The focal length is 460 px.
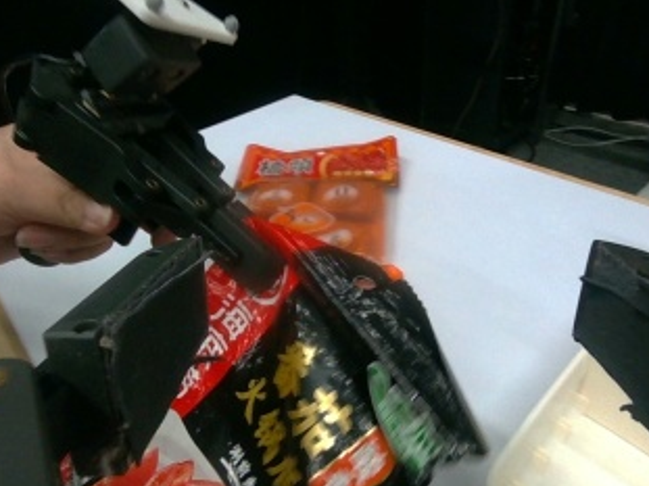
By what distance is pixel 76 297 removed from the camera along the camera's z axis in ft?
1.33

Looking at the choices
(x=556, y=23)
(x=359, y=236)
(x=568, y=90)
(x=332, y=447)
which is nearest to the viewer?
(x=332, y=447)

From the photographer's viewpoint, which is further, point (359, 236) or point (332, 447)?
point (359, 236)

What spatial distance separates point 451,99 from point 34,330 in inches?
59.67

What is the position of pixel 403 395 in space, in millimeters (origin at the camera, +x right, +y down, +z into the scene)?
(31, 59, 175)

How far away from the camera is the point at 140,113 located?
22.2 cm

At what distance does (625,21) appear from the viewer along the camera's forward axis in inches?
69.48

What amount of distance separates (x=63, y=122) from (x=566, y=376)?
0.27 meters

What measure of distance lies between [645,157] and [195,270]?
2120mm

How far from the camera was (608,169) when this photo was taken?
66.15 inches

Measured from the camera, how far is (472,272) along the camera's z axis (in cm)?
38.1

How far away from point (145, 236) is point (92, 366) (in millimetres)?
432

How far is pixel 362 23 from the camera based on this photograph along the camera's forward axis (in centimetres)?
154.6

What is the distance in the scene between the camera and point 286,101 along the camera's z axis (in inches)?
29.52

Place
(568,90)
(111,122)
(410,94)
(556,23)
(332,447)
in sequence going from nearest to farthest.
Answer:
1. (332,447)
2. (111,122)
3. (556,23)
4. (410,94)
5. (568,90)

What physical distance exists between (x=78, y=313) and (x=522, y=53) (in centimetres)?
200.9

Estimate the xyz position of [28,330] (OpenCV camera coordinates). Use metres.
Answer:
(-0.240, 0.071, 0.378)

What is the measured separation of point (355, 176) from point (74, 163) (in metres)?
0.34

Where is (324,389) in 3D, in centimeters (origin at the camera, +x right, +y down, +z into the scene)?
(0.0, 5.9, 18.3)

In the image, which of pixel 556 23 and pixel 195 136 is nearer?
pixel 195 136

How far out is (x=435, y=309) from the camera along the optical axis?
351 mm

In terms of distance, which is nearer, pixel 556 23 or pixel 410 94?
pixel 556 23

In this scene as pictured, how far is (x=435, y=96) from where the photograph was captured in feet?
5.21
